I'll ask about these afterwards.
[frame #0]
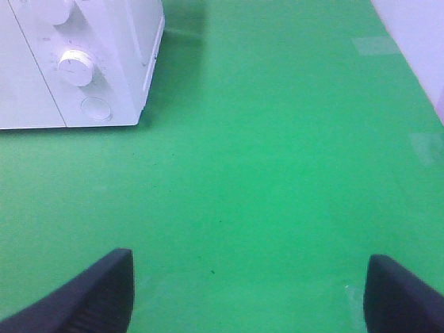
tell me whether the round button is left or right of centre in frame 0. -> left
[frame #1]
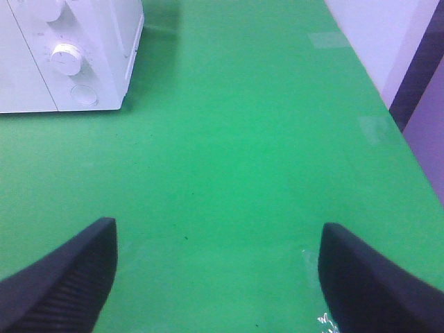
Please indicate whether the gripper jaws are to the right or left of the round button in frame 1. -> right
